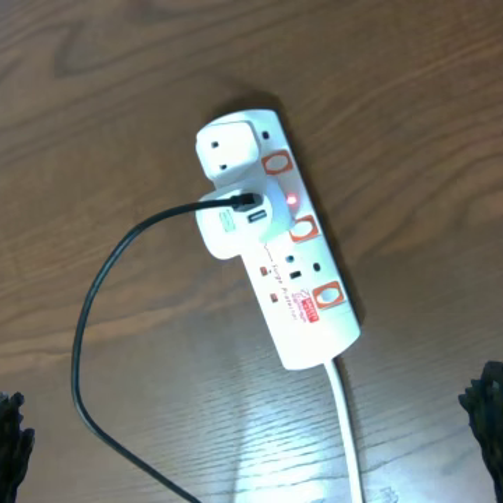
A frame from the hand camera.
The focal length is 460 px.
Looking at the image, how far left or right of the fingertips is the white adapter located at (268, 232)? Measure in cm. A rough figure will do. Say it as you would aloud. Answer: right: three centimetres
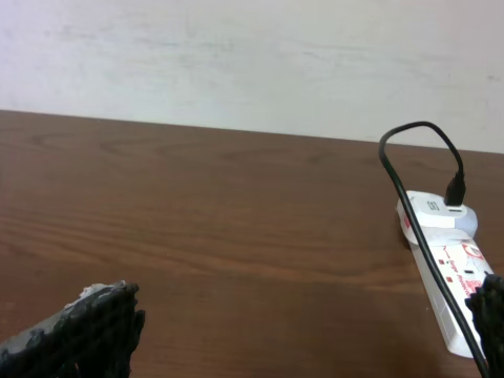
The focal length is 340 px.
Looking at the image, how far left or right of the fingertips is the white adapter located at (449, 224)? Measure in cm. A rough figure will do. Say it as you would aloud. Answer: right: sixteen centimetres
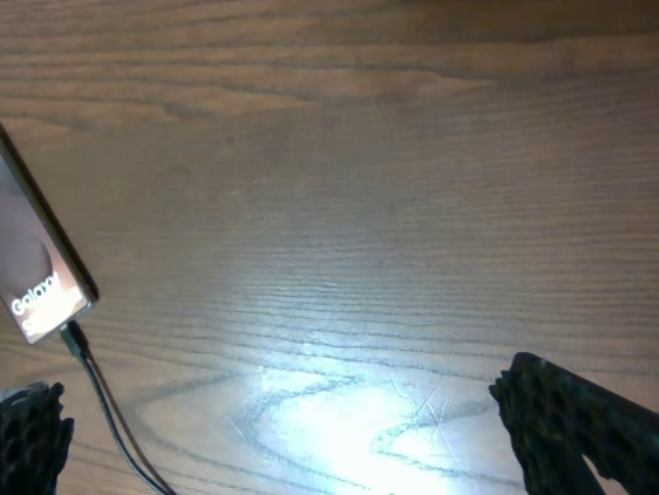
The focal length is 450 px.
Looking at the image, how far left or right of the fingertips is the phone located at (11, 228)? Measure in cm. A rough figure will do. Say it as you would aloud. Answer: left: twenty centimetres
